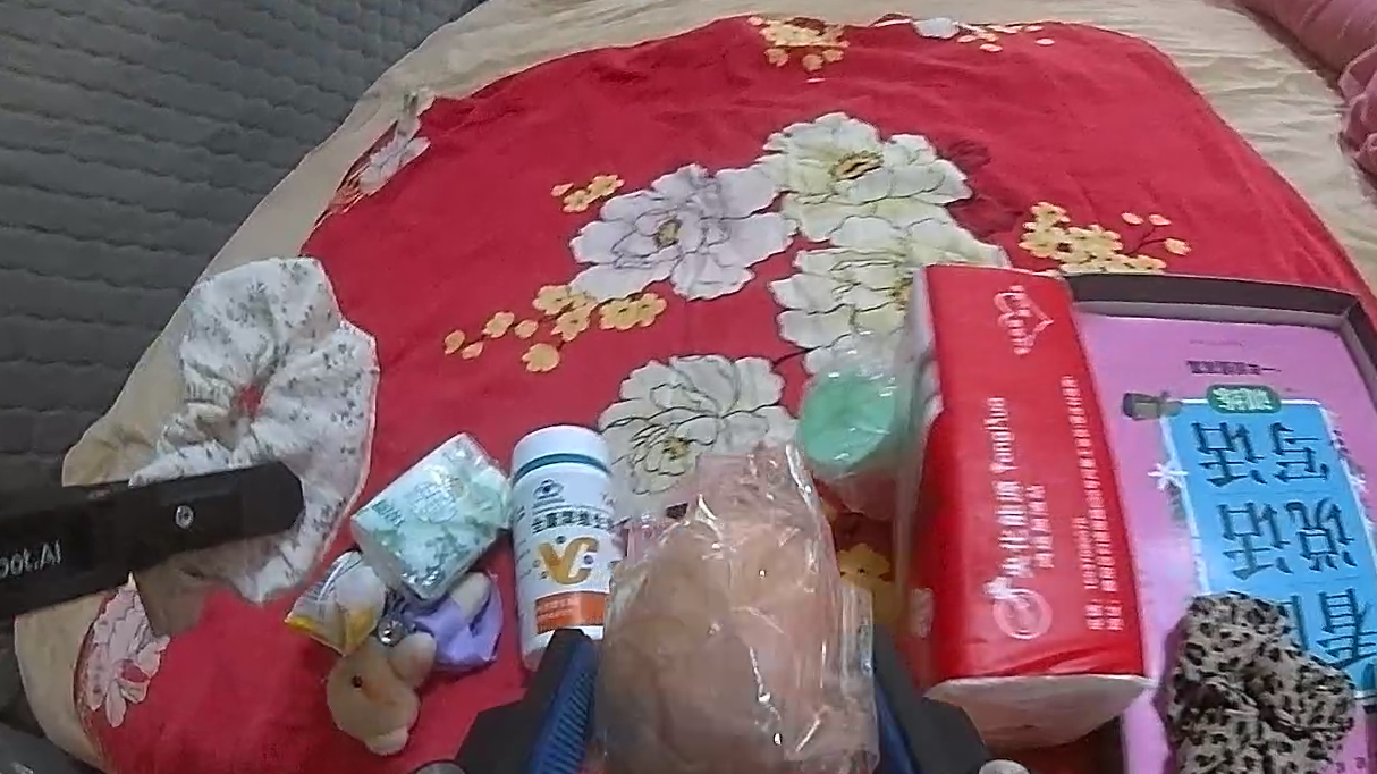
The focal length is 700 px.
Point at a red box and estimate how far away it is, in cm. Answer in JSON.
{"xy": [1012, 544], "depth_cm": 20.1}
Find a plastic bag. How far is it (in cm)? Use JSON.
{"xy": [734, 656], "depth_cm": 9.3}
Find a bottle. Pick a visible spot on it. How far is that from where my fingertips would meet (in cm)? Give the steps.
Where the fingertips would meet: at (730, 655), depth ~ 12.9 cm
Bottle: at (564, 519), depth ~ 29.1 cm
Forward = object depth - fingertip depth = 29.1 - 12.9 = 16.2 cm
Right of the fingertips ~ -7.0 cm
Down from the fingertips ~ -1.3 cm
Distance = sqrt(forward**2 + right**2 + down**2) = sqrt(16.2**2 + (-7.0)**2 + (-1.3)**2) = 17.7 cm
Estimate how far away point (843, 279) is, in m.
0.40
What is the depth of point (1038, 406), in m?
0.23
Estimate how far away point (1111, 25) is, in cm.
60.0
